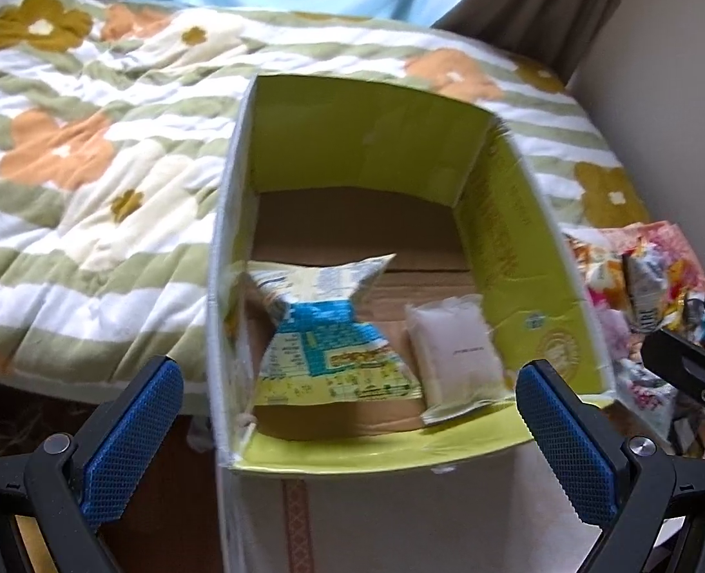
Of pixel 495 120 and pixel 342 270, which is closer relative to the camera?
pixel 342 270

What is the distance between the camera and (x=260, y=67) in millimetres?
803

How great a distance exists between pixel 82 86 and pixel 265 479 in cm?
84.8

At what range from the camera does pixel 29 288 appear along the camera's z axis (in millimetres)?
424

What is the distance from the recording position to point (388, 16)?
116.3 cm

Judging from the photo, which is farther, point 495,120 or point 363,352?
point 495,120

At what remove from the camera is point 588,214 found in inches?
29.94

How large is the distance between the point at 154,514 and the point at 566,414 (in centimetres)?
96.2

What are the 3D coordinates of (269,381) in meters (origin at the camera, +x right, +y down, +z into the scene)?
(-0.056, 0.064, 0.258)

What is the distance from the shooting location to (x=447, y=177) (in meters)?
0.398

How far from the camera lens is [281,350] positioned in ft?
0.821

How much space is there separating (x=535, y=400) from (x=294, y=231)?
294mm

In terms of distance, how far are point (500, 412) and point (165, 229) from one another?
50.1 cm

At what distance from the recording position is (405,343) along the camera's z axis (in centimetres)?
32.9

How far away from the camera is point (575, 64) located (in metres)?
1.135

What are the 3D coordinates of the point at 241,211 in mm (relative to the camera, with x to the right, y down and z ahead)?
(-82, -55, 280)
